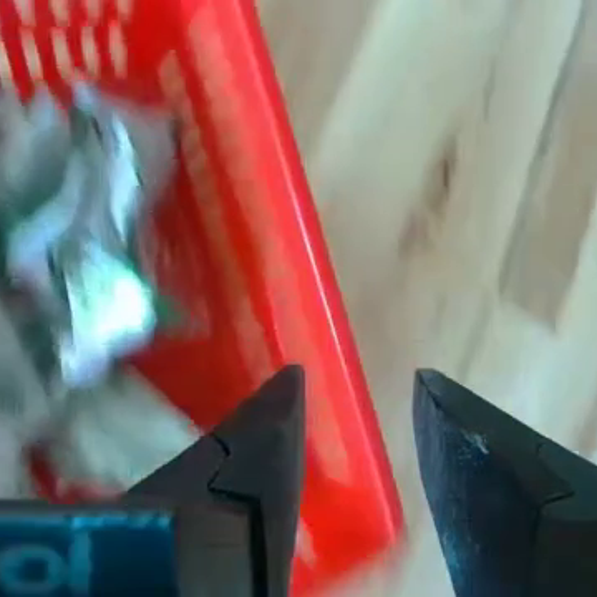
Relative to where the jaws point in the wrist view, the red basket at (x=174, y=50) is 7 cm up.
The left/right displacement of the red basket relative to the tool tip is 5 cm left.
The fingertips would draw level with the red basket after a forward move of 6 cm.
